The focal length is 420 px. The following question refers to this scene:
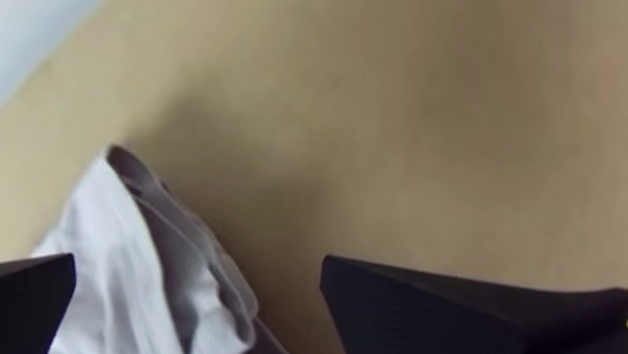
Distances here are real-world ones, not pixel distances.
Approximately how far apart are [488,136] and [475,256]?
0.175 ft

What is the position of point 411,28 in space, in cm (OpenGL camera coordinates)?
(5.5, 7.6, -21.1)

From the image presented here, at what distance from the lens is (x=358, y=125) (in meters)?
0.201

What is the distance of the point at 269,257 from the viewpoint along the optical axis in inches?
7.49

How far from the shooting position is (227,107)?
0.737 ft

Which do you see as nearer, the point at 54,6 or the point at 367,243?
the point at 367,243

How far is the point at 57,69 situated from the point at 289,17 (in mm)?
198

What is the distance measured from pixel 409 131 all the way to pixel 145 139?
15.0cm

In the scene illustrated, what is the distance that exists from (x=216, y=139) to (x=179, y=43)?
0.270 feet

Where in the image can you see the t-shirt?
(108, 316)

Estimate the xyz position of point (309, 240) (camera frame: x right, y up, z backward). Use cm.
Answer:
(-0.2, -2.8, -18.8)

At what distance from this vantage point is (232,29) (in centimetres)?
24.4

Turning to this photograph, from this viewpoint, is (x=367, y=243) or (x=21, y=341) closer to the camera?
(x=21, y=341)

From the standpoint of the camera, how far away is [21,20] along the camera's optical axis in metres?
0.271

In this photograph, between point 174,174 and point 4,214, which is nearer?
point 174,174

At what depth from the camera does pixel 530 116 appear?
179mm

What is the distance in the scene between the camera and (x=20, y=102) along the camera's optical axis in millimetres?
288

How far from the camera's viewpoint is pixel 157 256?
0.444 feet
